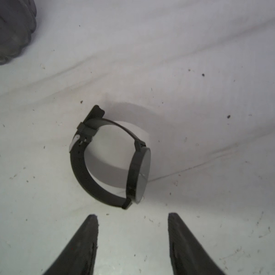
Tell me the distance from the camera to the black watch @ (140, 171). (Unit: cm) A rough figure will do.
Depth: 11 cm.

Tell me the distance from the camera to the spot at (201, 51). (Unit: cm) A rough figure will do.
Depth: 15 cm.

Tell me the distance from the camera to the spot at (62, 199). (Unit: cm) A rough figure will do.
Depth: 14 cm.

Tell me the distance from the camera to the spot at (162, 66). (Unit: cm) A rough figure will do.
Depth: 15 cm.

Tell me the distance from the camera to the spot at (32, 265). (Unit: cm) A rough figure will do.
Depth: 14 cm.

